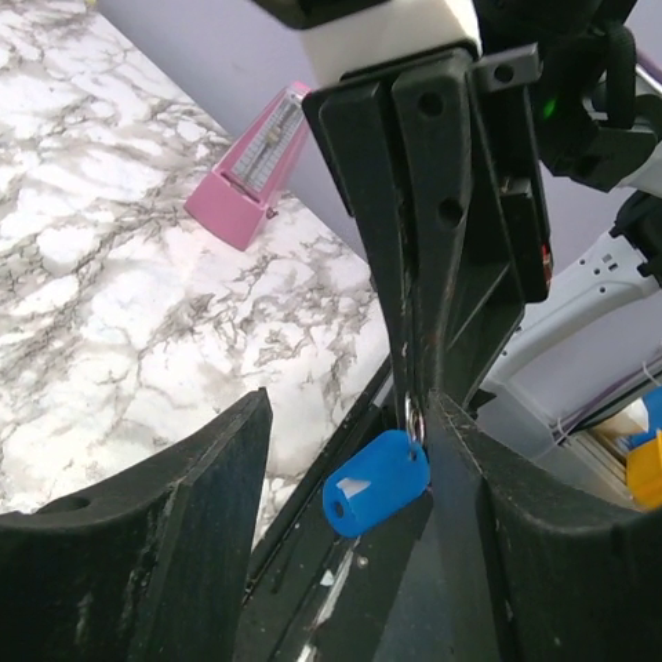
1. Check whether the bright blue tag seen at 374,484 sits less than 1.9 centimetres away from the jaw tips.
no
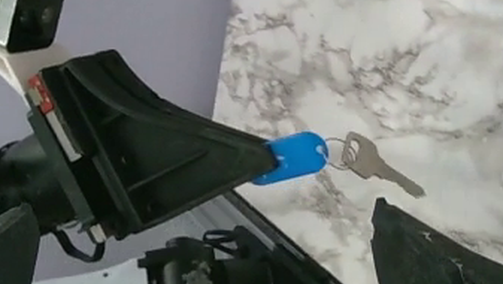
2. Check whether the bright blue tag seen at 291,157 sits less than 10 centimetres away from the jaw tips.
no
